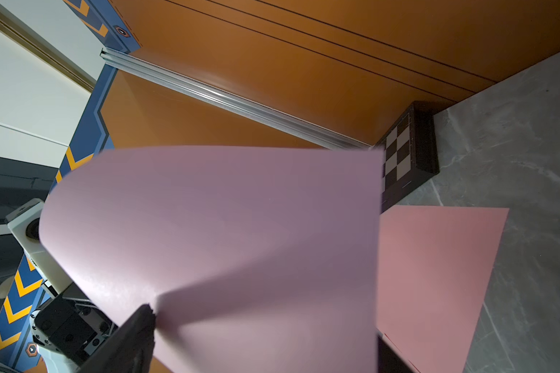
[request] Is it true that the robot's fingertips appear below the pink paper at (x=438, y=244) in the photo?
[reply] Yes.
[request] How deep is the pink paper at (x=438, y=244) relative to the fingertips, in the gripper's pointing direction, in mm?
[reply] Along the tool axis, the pink paper at (x=438, y=244) sits beyond the tool tip by 215 millimetres.
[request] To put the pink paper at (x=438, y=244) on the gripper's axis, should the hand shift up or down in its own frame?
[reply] For pointing at the pink paper at (x=438, y=244), the required vertical shift in the gripper frame is down.
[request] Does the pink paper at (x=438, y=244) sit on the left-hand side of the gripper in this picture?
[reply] no
